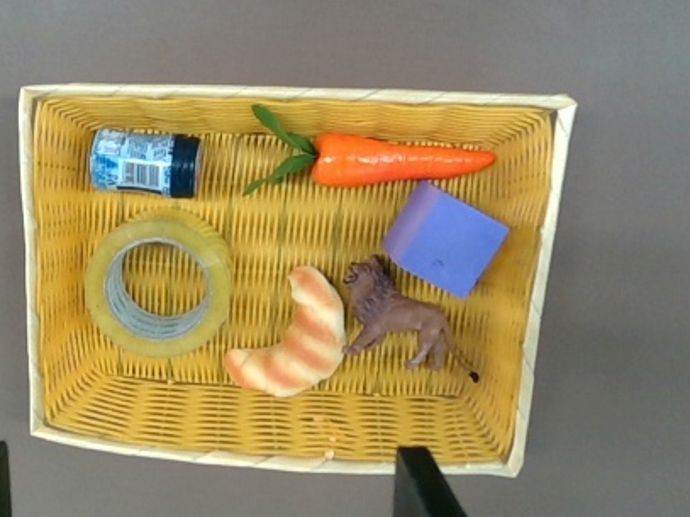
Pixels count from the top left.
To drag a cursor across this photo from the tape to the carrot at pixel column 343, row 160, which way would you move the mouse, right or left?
right
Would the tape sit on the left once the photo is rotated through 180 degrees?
no
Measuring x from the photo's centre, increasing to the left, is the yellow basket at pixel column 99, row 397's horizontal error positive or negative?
positive
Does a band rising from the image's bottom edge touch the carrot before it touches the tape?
no
